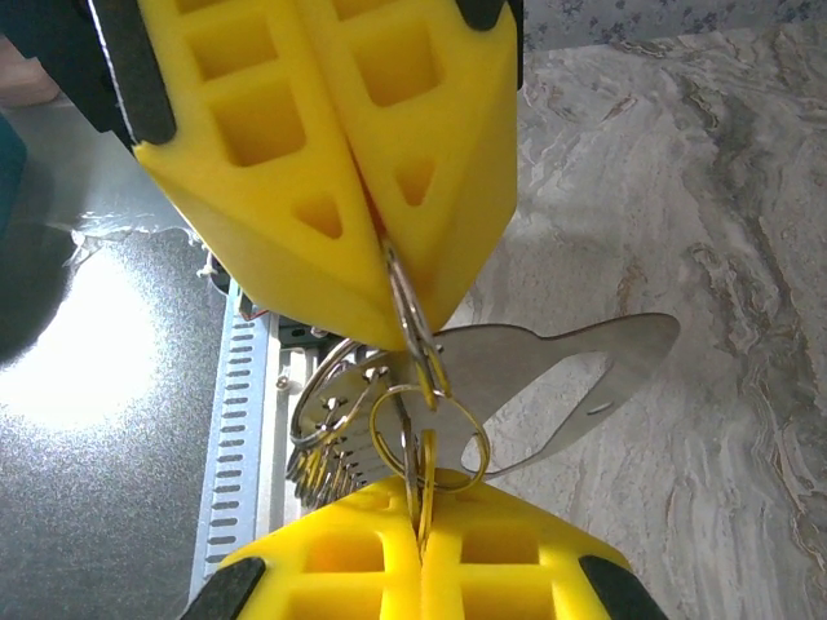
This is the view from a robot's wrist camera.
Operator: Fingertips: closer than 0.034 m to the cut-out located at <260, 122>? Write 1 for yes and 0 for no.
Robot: 0
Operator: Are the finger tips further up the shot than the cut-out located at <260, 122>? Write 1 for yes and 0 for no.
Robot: 0
